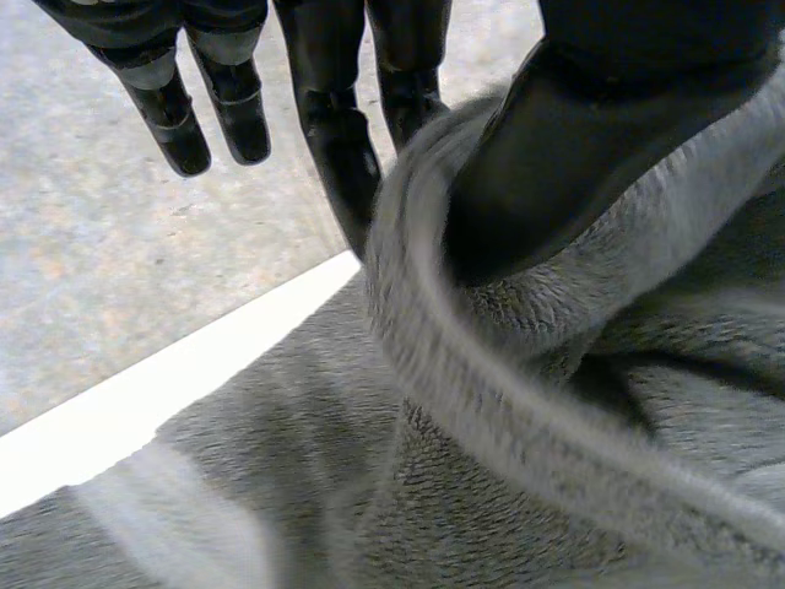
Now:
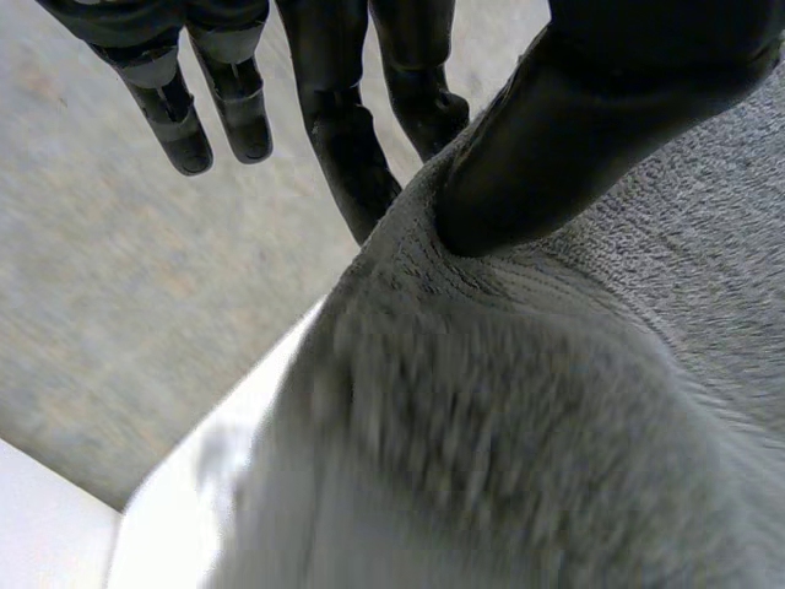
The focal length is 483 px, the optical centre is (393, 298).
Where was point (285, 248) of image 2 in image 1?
[187, 259]
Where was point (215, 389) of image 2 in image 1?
[61, 387]
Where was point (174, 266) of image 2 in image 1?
[54, 245]
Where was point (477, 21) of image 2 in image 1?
[462, 89]
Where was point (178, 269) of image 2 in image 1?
[58, 248]
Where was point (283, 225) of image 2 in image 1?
[193, 234]
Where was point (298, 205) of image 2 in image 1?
[215, 219]
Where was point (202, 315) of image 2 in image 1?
[71, 305]
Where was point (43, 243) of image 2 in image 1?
out of view
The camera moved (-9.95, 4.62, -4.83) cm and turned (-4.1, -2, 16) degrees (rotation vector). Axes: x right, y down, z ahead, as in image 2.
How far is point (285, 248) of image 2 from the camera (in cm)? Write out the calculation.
Same point in image 1: (187, 259)
Lens distortion: small
With the camera's turn undone = (187, 259) rotated by (4.1, 2, -16) degrees = (198, 281)
Shift in x = 198 - 285 = -87 px
Pixels from centre = 198 - 393 = -195 px
Depth = (focal length * move right - pixels from centre * move ahead) / shift = (483 * (-9.95) - (-195) * (-4.83)) / (-87) = (-4805.85 - 941.85) / (-87) = -5747.7 / (-87) = 66.1 cm
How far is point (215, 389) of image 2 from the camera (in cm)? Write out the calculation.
Same point in image 1: (61, 387)
Lens distortion: small
With the camera's turn undone = (61, 387) rotated by (4.1, 2, -16) degrees = (121, 433)
Shift in x = 121 - 215 = -94 px
Pixels from centre = 121 - 393 = -272 px
Depth = (focal length * move right - pixels from centre * move ahead) / shift = (483 * (-9.95) - (-272) * (-4.83)) / (-94) = (-4805.85 - 1313.76) / (-94) = -6119.61 / (-94) = 65.1 cm
